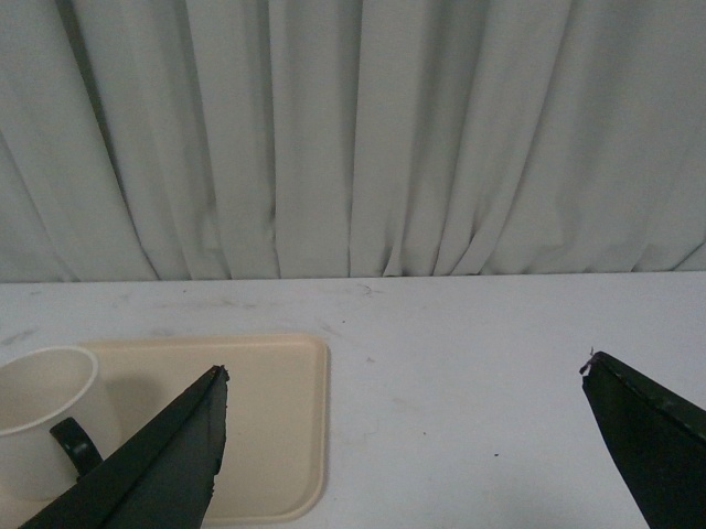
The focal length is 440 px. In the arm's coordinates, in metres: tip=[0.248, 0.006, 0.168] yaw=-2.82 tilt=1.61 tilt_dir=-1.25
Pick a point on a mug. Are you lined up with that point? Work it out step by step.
Mug: pixel (44, 419)
Going straight down, the gripper lands: below the picture
Gap right in the picture: about -0.231 m
Gap up in the picture: about 0.145 m
Picture right, in the arm's axes = (cos(yaw), sin(yaw)) = (cos(-2.82), sin(-2.82)) = (-0.949, -0.316)
Picture up, in the arm's axes = (-sin(yaw), cos(yaw)) = (0.316, -0.949)
Move = gap right * picture right + gap up * picture up = -0.231 * (-0.949, -0.316) + 0.145 * (0.316, -0.949) = (0.265, -0.065) m
Target = tip + move = (0.248, 0.006) + (0.265, -0.065) = (0.513, -0.059) m
Length of the move = sqrt(0.265^2 + (-0.065)^2) = 0.273 m
Lined up (within 0.02 m)? 0.273 >= 0.02, so no
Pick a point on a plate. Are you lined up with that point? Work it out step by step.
Plate: pixel (270, 419)
Going straight down, the gripper lands: below the picture
Gap right in the picture: about -0.092 m
Gap up in the picture: about 0.227 m
Picture right, in the arm's axes = (cos(yaw), sin(yaw)) = (cos(-2.82), sin(-2.82)) = (-0.949, -0.316)
Picture up, in the arm's axes = (-sin(yaw), cos(yaw)) = (0.316, -0.949)
Move = gap right * picture right + gap up * picture up = -0.092 * (-0.949, -0.316) + 0.227 * (0.316, -0.949) = (0.159, -0.186) m
Target = tip + move = (0.248, 0.006) + (0.159, -0.186) = (0.407, -0.180) m
Length of the move = sqrt(0.159^2 + (-0.186)^2) = 0.245 m
Lined up (within 0.02 m)? 0.245 >= 0.02, so no
